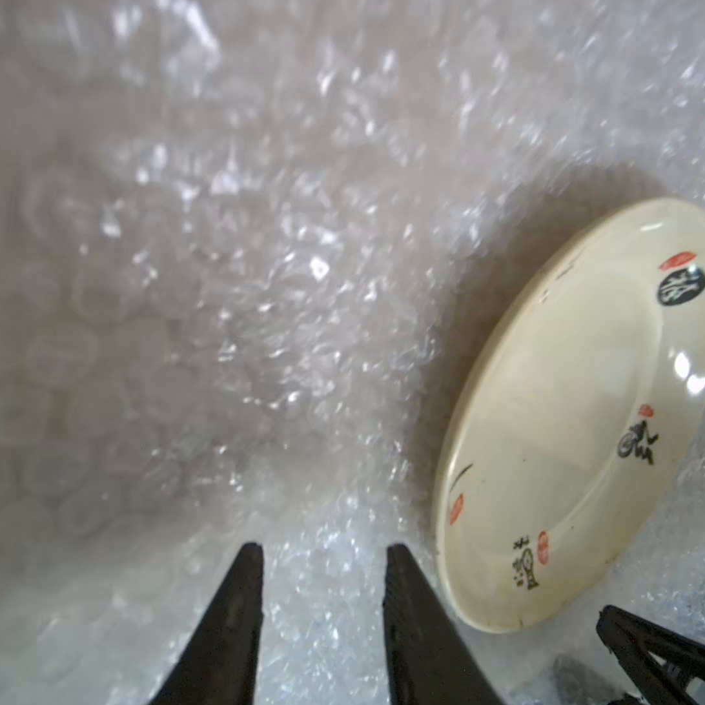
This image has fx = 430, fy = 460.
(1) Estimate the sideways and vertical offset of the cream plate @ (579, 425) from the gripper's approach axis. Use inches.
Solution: right: 4.1 in and down: 1.0 in
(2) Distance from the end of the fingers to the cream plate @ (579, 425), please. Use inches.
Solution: 5.2 in
